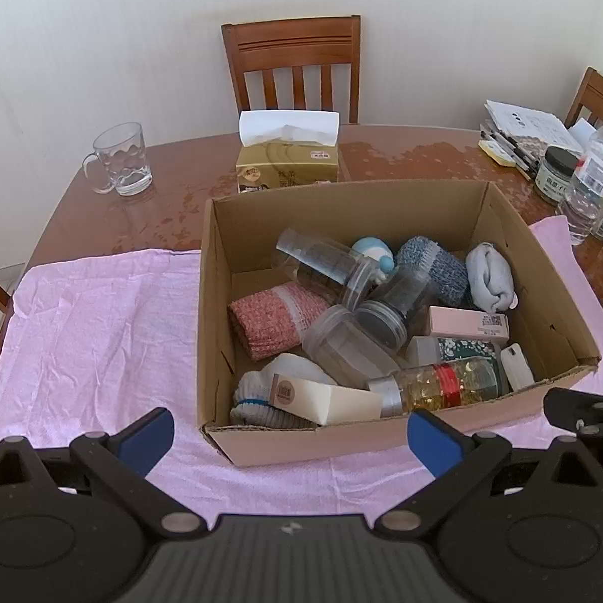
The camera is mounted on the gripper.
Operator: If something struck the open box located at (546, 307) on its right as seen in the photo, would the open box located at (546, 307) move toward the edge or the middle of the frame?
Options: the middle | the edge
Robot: the middle
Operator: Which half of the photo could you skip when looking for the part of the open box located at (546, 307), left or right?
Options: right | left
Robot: left
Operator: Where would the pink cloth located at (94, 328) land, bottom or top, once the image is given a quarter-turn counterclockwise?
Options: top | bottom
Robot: bottom
